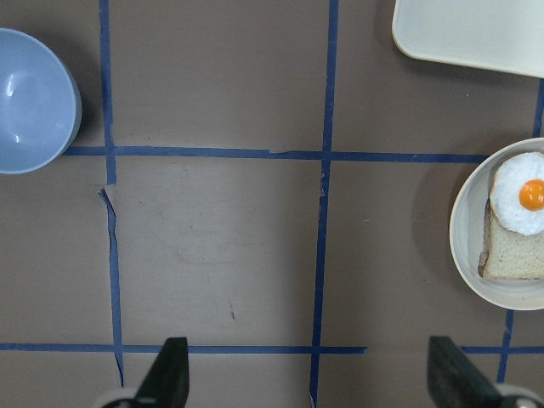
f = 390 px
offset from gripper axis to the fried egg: right 9.9 in; up 1.5 in
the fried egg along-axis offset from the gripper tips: 11.0 in
